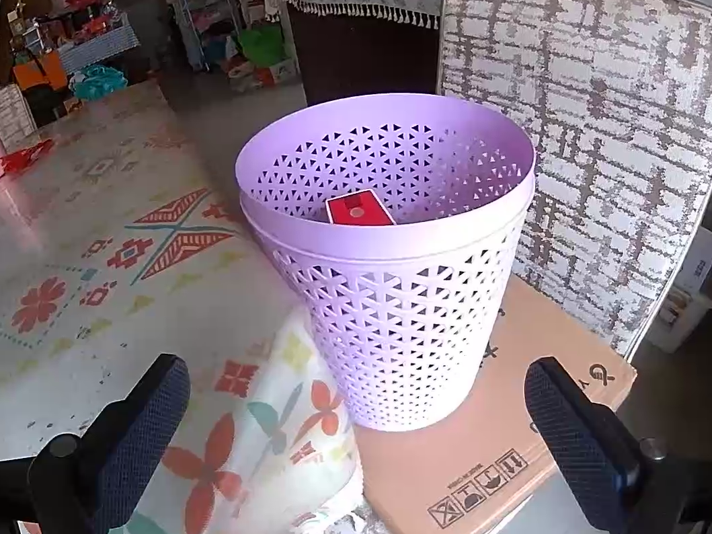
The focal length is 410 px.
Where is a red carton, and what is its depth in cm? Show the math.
Pixel: (360, 210)
Opposite edges: (327, 209), (383, 207)
Size in pixels = √((383 − 327)² + (209 − 207)²) = 56 px
True size ≈ 4.3 cm
Distance from the camera = focal length × true size / size in pixels = 410 × 4.3 / 56 = 31.5 cm
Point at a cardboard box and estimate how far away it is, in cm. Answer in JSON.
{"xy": [499, 455], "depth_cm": 33.3}
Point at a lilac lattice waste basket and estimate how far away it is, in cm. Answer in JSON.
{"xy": [392, 280], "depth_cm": 22.0}
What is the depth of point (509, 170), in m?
0.311
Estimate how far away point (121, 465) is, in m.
0.066
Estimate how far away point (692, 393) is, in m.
0.768
